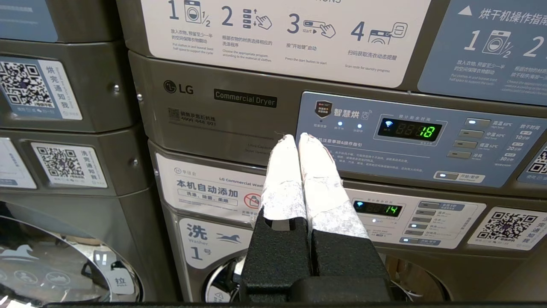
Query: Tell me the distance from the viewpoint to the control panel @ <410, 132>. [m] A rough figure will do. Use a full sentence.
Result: The distance between the lens and the control panel @ <410, 132> is 0.33 m.
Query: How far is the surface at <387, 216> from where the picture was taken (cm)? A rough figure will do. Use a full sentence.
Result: The surface at <387, 216> has a depth from the camera of 41 cm.
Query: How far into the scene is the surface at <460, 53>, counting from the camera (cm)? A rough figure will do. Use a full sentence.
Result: The range from the camera to the surface at <460, 53> is 27 cm.
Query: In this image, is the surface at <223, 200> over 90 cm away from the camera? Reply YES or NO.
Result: NO.
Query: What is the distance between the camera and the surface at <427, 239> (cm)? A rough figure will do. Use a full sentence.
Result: The z-distance from the camera to the surface at <427, 239> is 43 cm.
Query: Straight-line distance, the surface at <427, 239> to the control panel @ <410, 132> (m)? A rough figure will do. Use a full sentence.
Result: From the surface at <427, 239> to the control panel @ <410, 132> it is 0.21 m.
